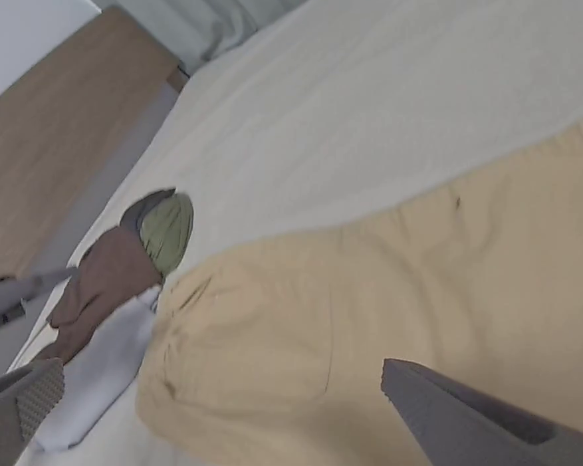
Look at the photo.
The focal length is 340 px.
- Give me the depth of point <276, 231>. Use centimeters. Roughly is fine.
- 41 cm, roughly.
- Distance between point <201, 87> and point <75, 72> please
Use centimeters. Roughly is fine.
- ~46 cm
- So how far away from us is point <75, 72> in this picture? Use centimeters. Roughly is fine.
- Around 96 cm.
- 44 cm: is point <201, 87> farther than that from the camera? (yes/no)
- Yes.
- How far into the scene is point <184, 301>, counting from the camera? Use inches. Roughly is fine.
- 14 in, roughly.
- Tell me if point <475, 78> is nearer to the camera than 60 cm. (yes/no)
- Yes.
